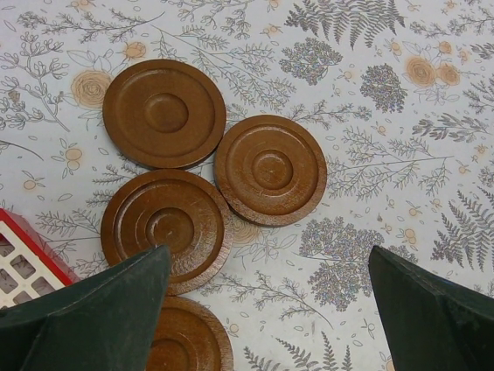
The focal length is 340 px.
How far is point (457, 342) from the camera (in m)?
0.080
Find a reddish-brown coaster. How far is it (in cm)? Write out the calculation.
Position in the image: (163, 108)
Opposite edges: (103, 113), (225, 113)
Span in pixels = 225 − 103 = 122 px
Real span ≈ 10.7 cm
Depth = focal length × real span ÷ span in pixels = 340 × 10.7 ÷ 122 = 29.8 cm
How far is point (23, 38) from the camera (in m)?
0.308
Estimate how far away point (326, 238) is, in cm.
33.5
